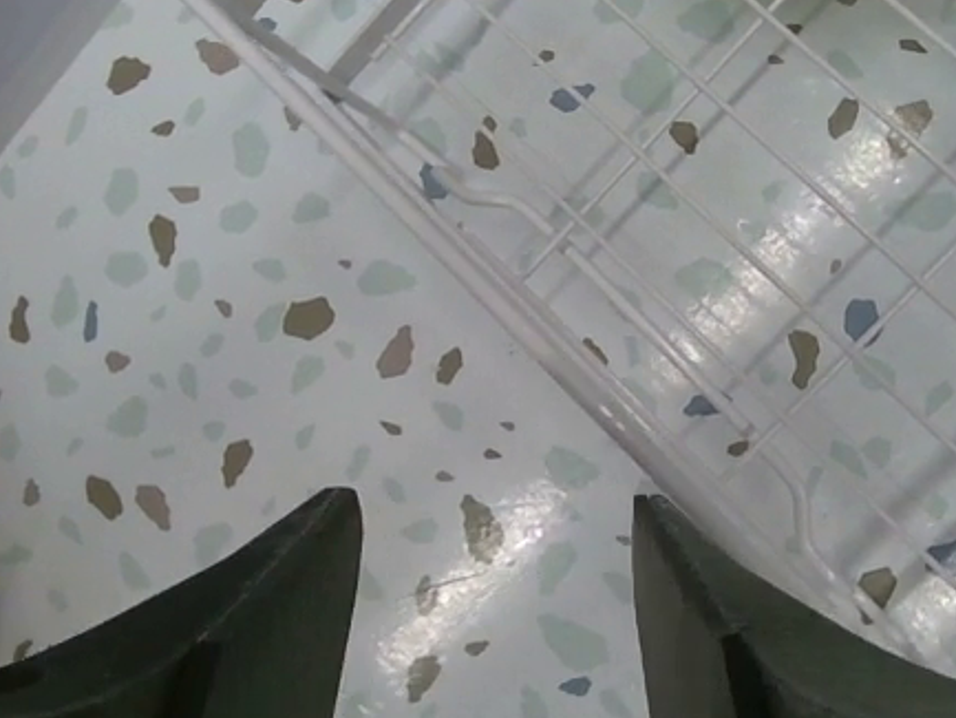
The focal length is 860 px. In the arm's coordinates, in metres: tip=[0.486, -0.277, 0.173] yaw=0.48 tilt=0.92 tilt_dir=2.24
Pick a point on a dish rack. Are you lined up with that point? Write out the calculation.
Dish rack: pixel (868, 248)
Spot straight below the gripper: (621, 461)
Gap right in the picture ≈ 0.083 m
Gap up in the picture ≈ 0.071 m
Picture right, in the arm's axes = (cos(yaw), sin(yaw)) = (cos(0.48), sin(0.48)) = (0.887, 0.462)
Picture up, in the arm's axes = (-sin(yaw), cos(yaw)) = (-0.462, 0.887)
Move = gap right * picture right + gap up * picture up = 0.083 * (0.887, 0.462) + 0.071 * (-0.462, 0.887) = (0.041, 0.101) m
Goal = tip + move = (0.486, -0.277) + (0.041, 0.101) = (0.527, -0.176) m
Length of the move = sqrt(0.041^2 + 0.101^2) = 0.109 m
Lined up (within 0.02 m)? 0.109 >= 0.02, so no
